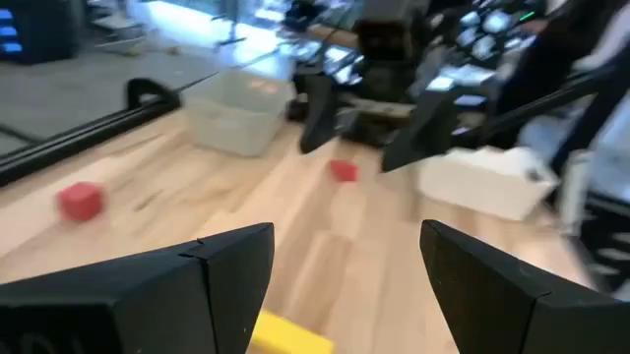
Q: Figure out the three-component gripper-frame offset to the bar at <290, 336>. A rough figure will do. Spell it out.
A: Left by thirty-five millimetres / down by one hundred sixty-eight millimetres / forward by one hundred seventeen millimetres.
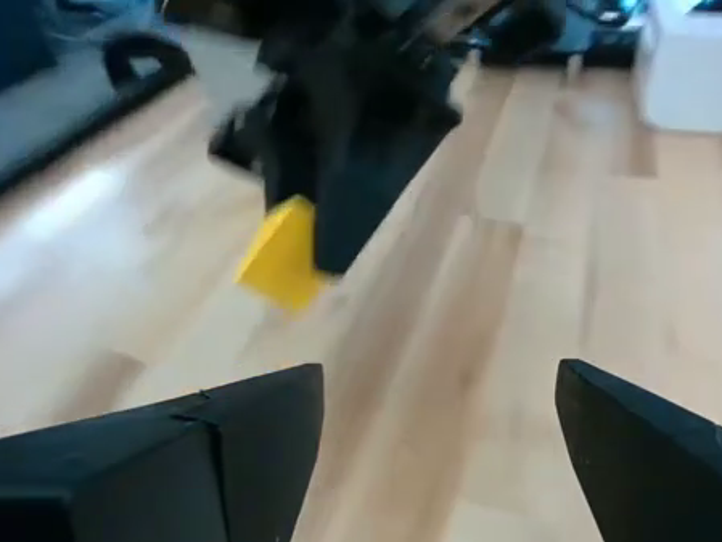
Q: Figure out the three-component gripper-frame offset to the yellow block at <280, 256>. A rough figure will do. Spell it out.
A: Left by fifty-three millimetres / up by one millimetre / forward by ninety-seven millimetres.
